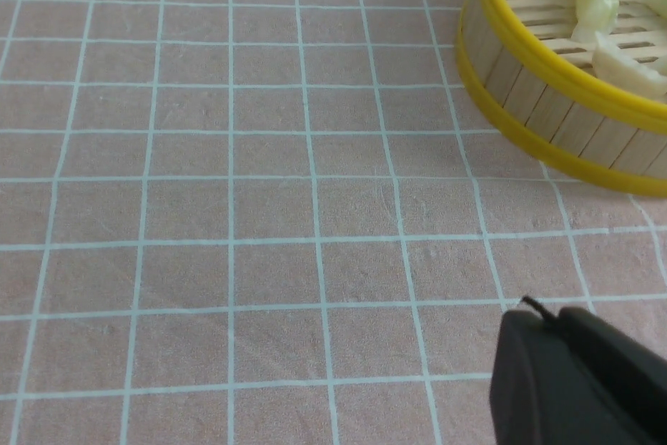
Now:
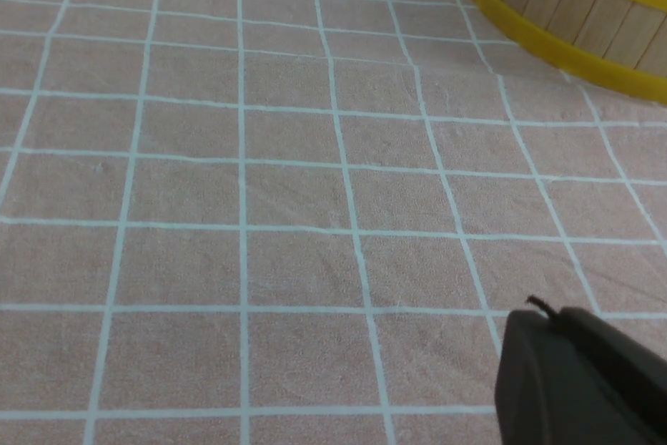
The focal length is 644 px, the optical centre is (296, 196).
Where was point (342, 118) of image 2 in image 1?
[323, 246]
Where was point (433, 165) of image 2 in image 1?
[406, 296]
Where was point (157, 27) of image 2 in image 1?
[154, 152]
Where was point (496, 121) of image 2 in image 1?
[469, 236]
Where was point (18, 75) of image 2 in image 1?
[31, 227]
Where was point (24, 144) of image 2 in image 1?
[41, 308]
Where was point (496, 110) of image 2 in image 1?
[470, 222]
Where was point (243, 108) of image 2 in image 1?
[233, 244]
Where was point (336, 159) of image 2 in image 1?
[316, 298]
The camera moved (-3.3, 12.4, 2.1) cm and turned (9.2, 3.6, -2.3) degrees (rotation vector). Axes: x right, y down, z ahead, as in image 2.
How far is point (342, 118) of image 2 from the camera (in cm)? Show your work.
In image 1: (323, 246)
Lens distortion: small
With the camera's turn undone = (323, 246) rotated by (-9.2, -3.6, 2.3) degrees = (278, 352)
Parallax in y = 352 - 118 = 234 px
Pixels from centre = 352 - 196 = 156 px
Depth = (focal length * move down - pixels from centre * move ahead) / parallax = (644 * 12.4 - 156 * 2.1) / 234 = (7985.6 - 327.6) / 234 = 7658 / 234 = 32.7 cm
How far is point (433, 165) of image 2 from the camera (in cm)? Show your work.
In image 1: (406, 296)
Lens distortion: small
With the camera's turn undone = (406, 296) rotated by (-9.2, -3.6, 2.3) degrees = (362, 408)
Parallax in y = 408 - 165 = 243 px
Pixels from centre = 408 - 196 = 212 px
Depth = (focal length * move down - pixels from centre * move ahead) / parallax = (644 * 12.4 - 212 * 2.1) / 243 = (7985.6 - 445.2) / 243 = 7540.4 / 243 = 31.0 cm
